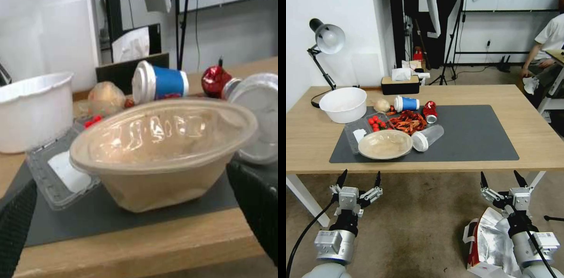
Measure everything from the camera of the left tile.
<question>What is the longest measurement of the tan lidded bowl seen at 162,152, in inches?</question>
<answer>7.0 inches.</answer>
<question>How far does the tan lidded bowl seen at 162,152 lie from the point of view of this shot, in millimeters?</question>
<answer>326 millimeters.</answer>
